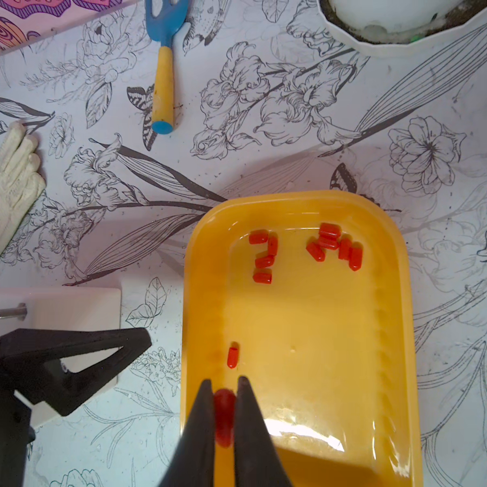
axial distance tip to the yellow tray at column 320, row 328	5.1 inches
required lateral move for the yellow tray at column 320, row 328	Right
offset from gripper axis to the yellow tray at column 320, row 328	Right 3.5 inches, then down 3.7 inches
